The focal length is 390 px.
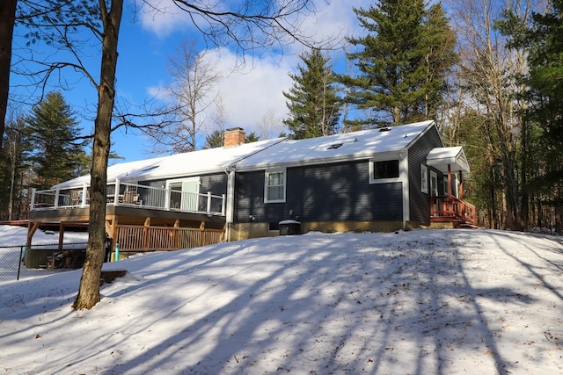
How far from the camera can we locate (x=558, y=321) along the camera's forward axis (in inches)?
186

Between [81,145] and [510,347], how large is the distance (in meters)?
7.49

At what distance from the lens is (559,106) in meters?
11.5

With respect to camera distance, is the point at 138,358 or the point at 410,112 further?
the point at 410,112

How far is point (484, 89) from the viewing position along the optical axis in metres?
21.7

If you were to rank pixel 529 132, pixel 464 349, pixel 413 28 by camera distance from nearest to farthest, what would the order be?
pixel 464 349 → pixel 529 132 → pixel 413 28

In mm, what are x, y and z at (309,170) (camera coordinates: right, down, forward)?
(1151, -694, 16062)

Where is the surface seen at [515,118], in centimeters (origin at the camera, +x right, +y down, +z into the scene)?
(1412, -413, 2330)

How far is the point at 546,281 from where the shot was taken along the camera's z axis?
6461mm

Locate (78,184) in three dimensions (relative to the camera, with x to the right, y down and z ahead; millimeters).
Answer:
(-11559, -150, 22047)

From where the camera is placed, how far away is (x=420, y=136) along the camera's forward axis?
1537 cm

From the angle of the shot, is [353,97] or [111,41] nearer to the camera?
[111,41]

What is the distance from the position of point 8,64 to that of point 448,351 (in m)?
5.75

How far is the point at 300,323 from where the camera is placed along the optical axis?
5.36 metres

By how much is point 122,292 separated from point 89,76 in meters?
3.88

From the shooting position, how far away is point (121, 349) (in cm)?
477

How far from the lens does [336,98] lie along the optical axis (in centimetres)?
3272

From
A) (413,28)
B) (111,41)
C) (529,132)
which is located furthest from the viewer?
(413,28)

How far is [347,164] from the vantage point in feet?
49.9

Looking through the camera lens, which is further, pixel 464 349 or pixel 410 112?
pixel 410 112

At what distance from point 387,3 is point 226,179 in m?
19.4

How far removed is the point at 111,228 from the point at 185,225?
15.3ft

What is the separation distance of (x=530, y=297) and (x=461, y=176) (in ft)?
43.8
